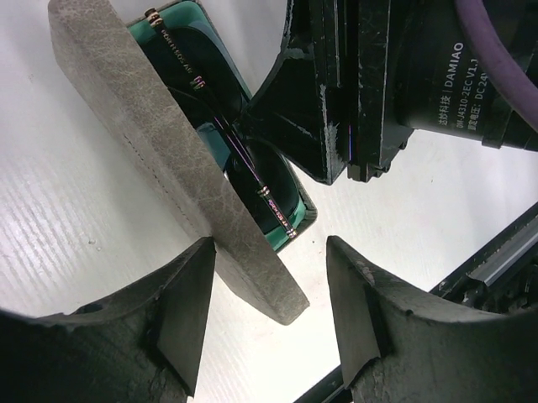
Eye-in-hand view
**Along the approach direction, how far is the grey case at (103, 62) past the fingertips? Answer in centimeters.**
about 3 cm

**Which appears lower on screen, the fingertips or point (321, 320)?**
point (321, 320)

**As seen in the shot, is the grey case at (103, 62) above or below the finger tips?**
above

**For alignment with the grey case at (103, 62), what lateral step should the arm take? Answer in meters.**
left by 0.06 m

